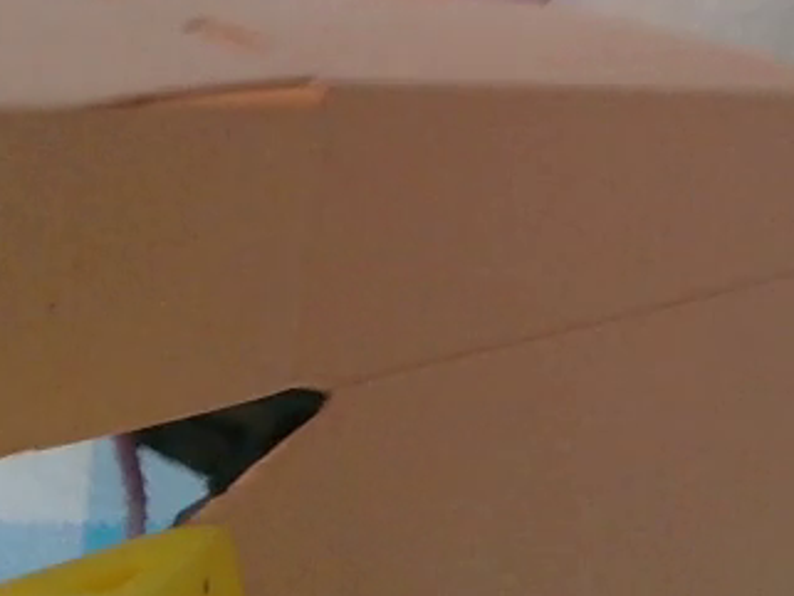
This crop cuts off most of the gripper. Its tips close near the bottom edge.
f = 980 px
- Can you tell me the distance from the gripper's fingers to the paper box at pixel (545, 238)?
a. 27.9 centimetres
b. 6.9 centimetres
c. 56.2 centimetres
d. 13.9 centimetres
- b
